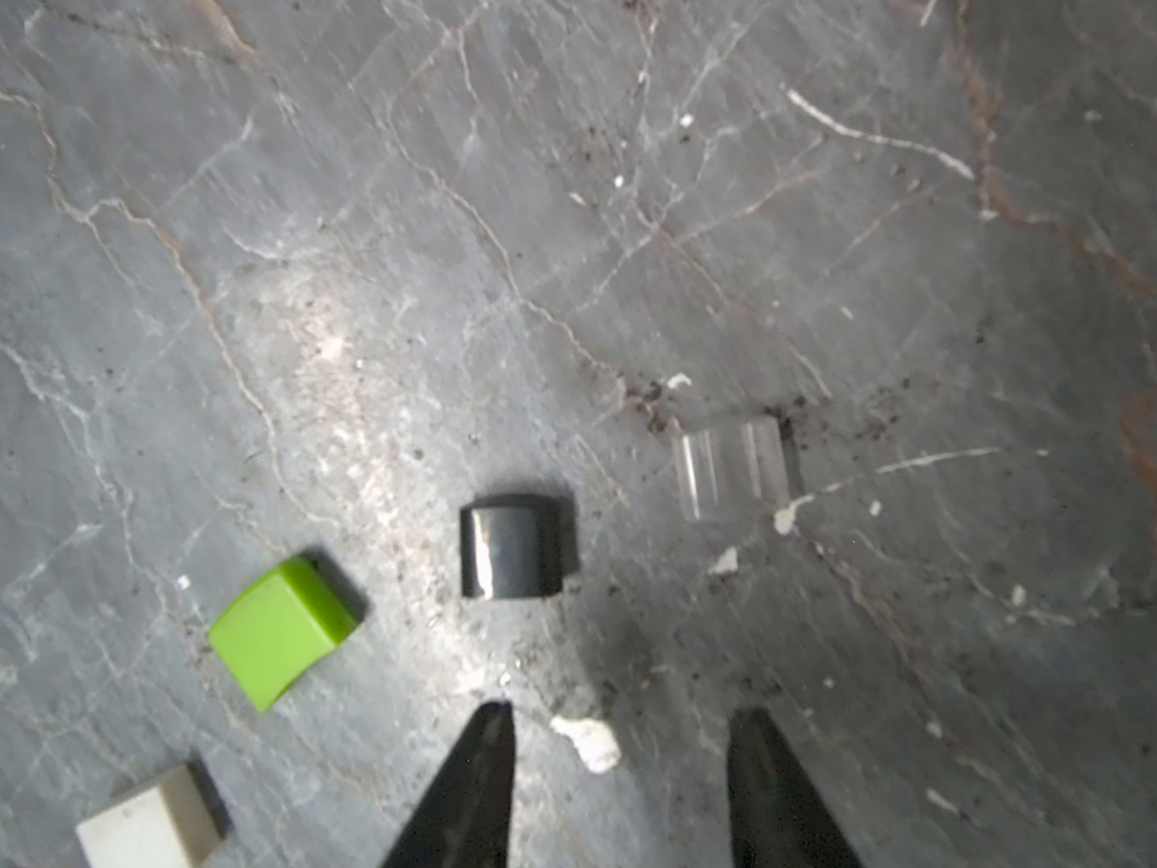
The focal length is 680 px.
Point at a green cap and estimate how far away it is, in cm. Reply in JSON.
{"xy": [287, 620], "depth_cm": 11.5}
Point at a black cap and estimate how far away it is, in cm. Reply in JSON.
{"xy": [507, 529], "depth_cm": 11.1}
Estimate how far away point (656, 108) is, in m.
0.11
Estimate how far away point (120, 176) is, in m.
0.12
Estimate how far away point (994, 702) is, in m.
0.12
